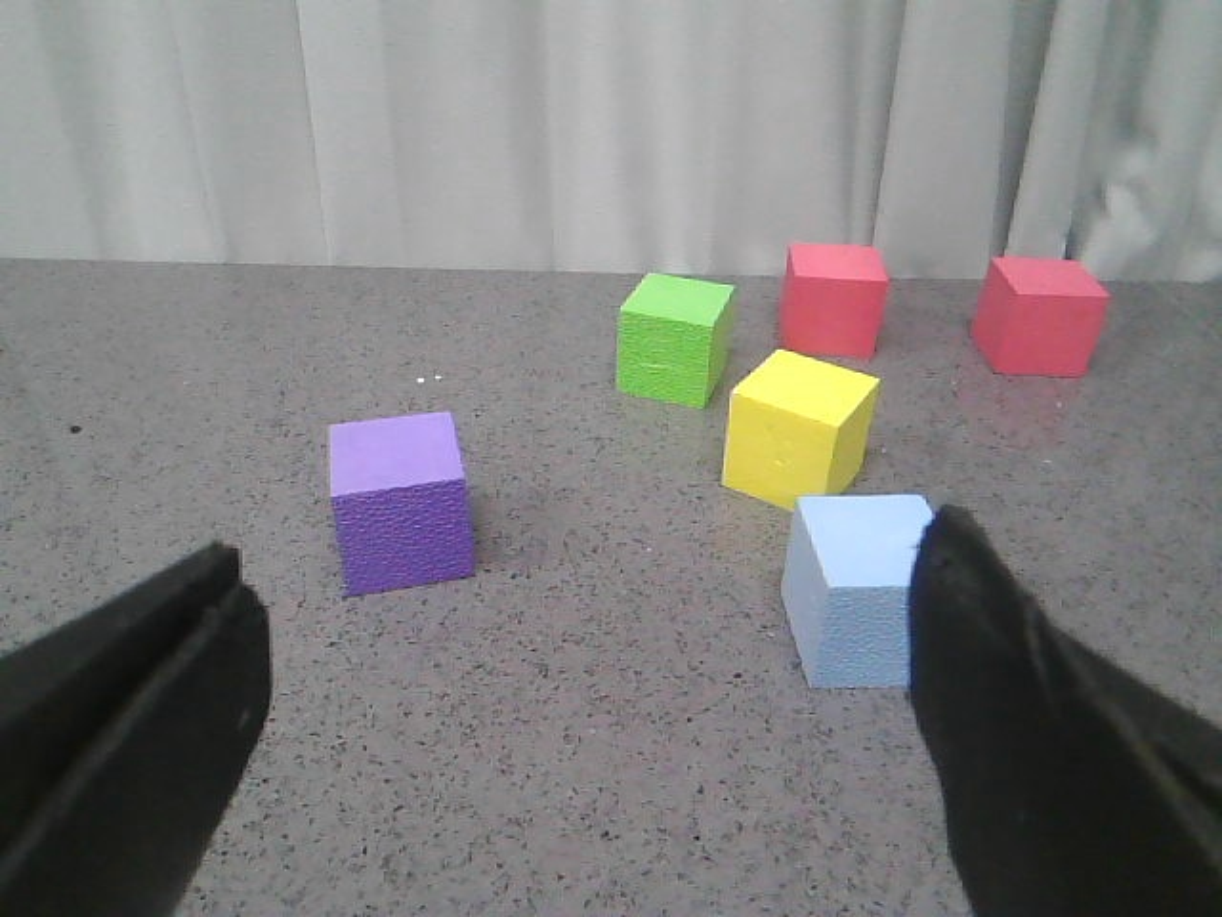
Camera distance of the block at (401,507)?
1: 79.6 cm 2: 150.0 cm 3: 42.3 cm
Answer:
3
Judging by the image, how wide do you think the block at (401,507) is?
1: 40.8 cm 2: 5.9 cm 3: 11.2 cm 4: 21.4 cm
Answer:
2
